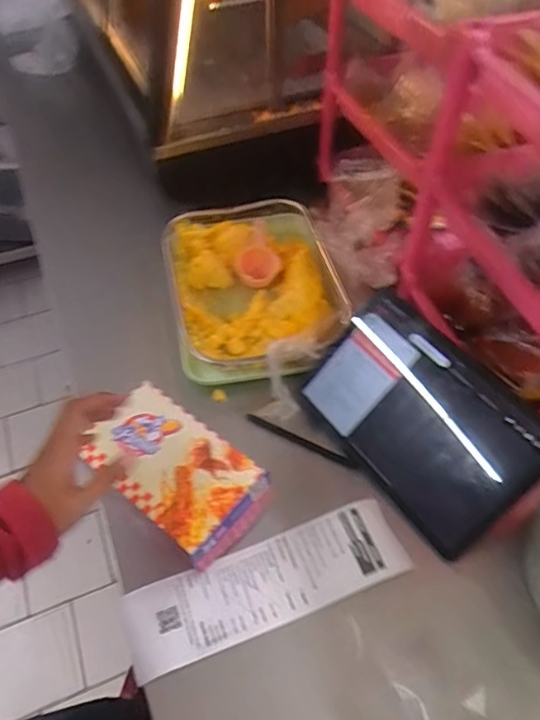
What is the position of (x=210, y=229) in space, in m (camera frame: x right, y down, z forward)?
(-0.088, -0.196, 0.806)

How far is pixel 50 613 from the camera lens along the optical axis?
4.479 ft

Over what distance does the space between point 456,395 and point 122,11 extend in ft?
3.77

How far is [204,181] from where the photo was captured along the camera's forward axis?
0.94 metres

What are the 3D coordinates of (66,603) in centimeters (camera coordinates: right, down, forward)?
(-51.9, 62.2, 137.2)

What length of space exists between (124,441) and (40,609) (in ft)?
3.49

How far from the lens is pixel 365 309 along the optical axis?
25.11 inches

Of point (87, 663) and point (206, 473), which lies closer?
point (206, 473)

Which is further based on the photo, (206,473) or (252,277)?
(252,277)

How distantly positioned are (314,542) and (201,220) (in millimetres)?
508

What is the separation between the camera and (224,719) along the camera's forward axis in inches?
18.32

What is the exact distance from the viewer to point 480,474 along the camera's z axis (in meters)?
0.52

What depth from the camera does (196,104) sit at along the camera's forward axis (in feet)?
2.62

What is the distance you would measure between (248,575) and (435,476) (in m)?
0.21

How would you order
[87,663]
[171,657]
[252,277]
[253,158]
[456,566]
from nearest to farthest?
[171,657] → [456,566] → [252,277] → [253,158] → [87,663]

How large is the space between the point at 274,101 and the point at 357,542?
0.67m

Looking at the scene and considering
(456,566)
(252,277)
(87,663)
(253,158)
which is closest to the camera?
(456,566)

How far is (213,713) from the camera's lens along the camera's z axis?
0.47 meters

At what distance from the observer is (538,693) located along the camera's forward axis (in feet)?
1.53

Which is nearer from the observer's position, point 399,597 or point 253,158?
point 399,597

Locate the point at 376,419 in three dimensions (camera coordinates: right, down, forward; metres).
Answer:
(0.118, 0.066, 0.594)

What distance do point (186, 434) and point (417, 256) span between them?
1.233ft

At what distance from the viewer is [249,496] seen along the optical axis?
528mm
